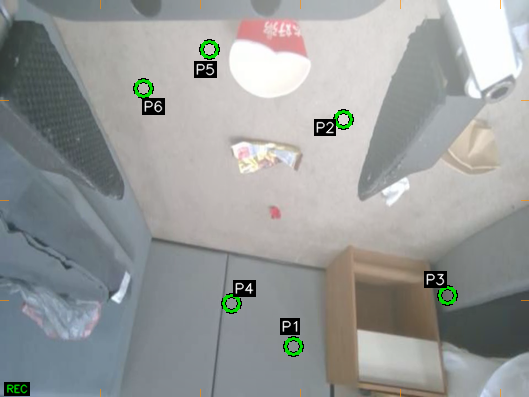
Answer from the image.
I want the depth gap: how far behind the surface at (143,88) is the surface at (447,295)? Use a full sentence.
The range offset of the surface at (447,295) beyond the surface at (143,88) is 50.0 centimeters.
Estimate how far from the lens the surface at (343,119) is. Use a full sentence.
In camera coordinates, the surface at (343,119) has a depth of 62.8 centimeters.
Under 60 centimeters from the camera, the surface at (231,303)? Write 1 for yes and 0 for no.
0
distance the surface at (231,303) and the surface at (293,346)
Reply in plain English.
Straight-line distance, the surface at (231,303) to the surface at (293,346): 35.1 centimeters.
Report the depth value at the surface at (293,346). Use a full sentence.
Relative to the camera, the surface at (293,346) sits at a depth of 134.6 centimeters.
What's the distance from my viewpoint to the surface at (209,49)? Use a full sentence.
Measured from the camera, the surface at (209,49) is 52.1 centimeters away.
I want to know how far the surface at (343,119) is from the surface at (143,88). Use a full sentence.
The distance from the surface at (343,119) to the surface at (143,88) is 46.7 centimeters.
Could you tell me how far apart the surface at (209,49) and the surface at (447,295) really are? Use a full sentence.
The surface at (447,295) lies at a distance from the surface at (209,49) of about 118.8 centimeters.
